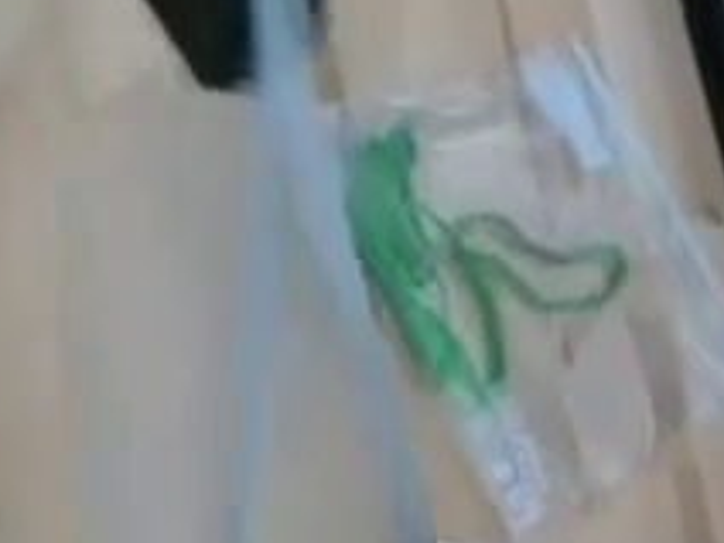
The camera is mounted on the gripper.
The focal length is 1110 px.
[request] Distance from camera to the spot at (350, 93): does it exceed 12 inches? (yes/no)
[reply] yes
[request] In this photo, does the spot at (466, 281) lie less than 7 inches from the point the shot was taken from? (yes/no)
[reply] no
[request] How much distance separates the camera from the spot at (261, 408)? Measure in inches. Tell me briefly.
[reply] The depth is 13.8 inches.
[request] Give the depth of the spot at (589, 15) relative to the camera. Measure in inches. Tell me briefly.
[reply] Roughly 19.6 inches from the viewpoint.
